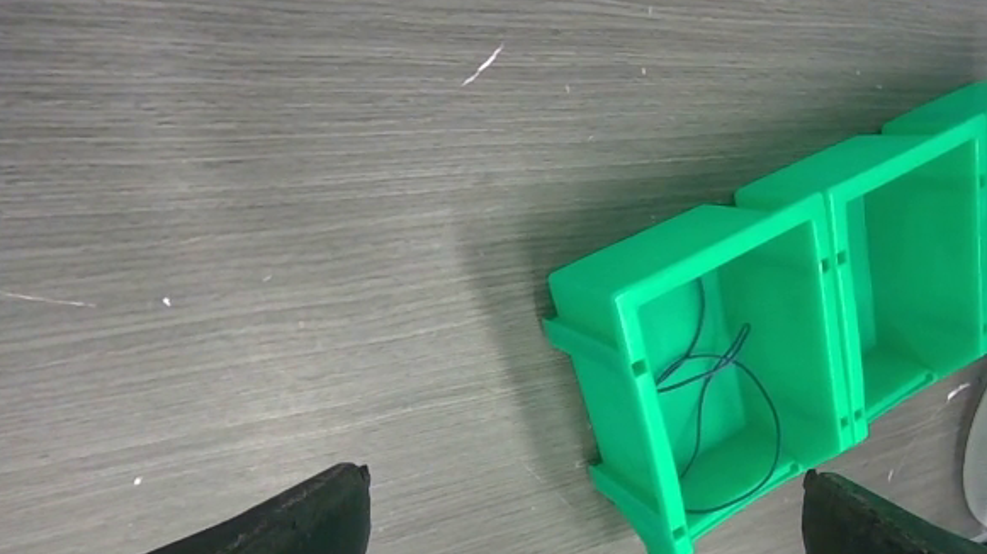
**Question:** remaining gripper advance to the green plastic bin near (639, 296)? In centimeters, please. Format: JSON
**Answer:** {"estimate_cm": 13.5}

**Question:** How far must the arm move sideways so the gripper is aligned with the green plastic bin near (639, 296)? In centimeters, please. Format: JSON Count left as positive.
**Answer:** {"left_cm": -2.0}

